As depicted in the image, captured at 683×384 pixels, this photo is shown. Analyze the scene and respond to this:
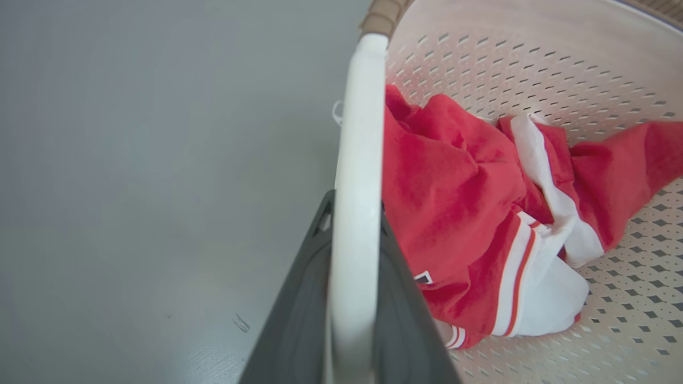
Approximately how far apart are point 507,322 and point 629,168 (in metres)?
0.14

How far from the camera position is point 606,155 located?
6.92 inches

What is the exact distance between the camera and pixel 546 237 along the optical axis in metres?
0.16

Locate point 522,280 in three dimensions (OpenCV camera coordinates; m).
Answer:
(0.106, 0.056, 0.149)

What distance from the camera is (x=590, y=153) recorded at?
18.6cm

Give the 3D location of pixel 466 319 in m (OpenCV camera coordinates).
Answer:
(0.073, 0.079, 0.149)

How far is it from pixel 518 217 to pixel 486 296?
0.05m

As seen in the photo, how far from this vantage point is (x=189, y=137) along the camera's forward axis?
231 mm

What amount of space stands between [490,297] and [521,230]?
0.04 metres

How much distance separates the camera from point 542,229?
0.513ft

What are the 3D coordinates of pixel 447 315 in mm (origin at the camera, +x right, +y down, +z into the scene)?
(63, 76, 149)

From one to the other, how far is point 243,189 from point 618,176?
0.947ft

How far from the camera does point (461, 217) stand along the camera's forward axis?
116 millimetres

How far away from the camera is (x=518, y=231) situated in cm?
14.8

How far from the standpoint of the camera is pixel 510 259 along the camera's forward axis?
0.482 feet

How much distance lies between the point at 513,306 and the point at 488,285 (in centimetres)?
2.2

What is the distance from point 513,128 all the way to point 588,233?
0.09 m

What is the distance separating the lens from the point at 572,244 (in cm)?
18.0
